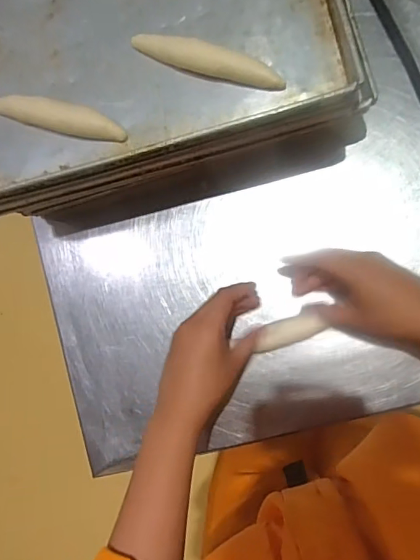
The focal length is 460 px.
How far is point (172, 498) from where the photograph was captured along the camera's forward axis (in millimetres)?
382

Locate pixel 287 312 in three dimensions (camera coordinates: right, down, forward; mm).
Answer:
(84, 36, 499)

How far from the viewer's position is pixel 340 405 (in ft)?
1.596

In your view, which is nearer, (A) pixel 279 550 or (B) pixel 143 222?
(A) pixel 279 550

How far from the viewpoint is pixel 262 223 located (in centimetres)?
51.1

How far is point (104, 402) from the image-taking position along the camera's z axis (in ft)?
1.733

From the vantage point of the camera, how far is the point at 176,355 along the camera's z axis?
432 mm

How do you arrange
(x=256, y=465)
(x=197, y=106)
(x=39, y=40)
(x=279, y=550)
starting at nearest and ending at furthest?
(x=279, y=550)
(x=197, y=106)
(x=39, y=40)
(x=256, y=465)

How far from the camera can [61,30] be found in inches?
19.10

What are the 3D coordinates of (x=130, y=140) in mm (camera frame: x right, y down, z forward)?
(-78, -136, 450)

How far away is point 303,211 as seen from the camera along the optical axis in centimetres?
50.5

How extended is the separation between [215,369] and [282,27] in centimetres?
32.1

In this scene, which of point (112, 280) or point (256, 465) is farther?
point (256, 465)

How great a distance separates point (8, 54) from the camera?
0.491 meters

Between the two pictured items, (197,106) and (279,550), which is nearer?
(279,550)

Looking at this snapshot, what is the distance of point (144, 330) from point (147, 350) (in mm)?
23

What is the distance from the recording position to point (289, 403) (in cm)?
49.3

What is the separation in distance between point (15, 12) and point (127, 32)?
139 mm

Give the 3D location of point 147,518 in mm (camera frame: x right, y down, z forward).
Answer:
(-51, 192, 368)

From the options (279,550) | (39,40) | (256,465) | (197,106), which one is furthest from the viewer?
(256,465)

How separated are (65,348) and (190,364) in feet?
0.639

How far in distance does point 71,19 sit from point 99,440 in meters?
0.461

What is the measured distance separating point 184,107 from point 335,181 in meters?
0.180
